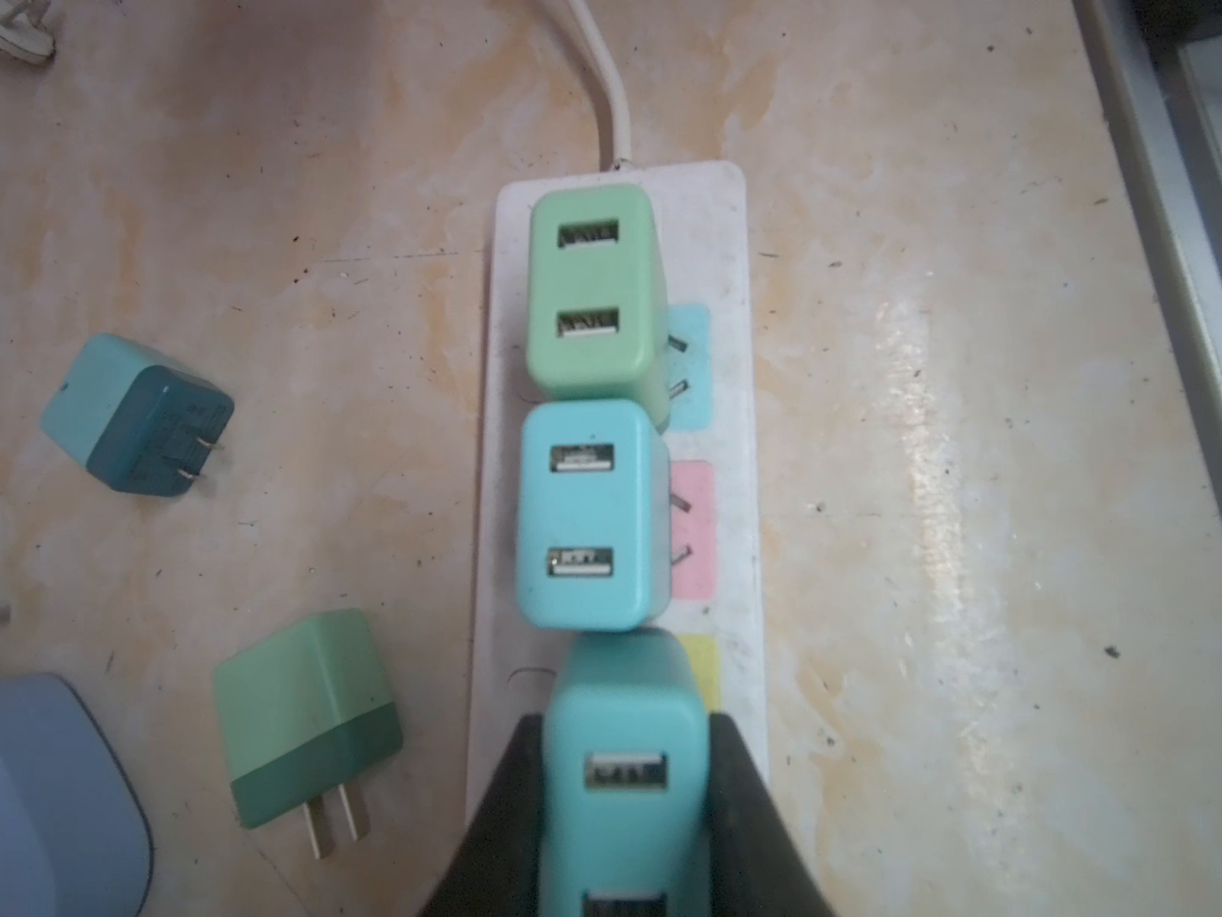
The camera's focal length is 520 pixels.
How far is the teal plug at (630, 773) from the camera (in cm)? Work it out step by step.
Real span ~ 2.5 cm
Edge pixels: (543, 773), (709, 773)
Apparent span = 709 - 543 = 166 px
Depth = focal length * real span / apparent span = 520 * 2.5 / 166 = 7.8 cm
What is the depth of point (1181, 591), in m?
0.142
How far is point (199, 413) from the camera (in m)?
0.186
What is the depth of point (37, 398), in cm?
21.5
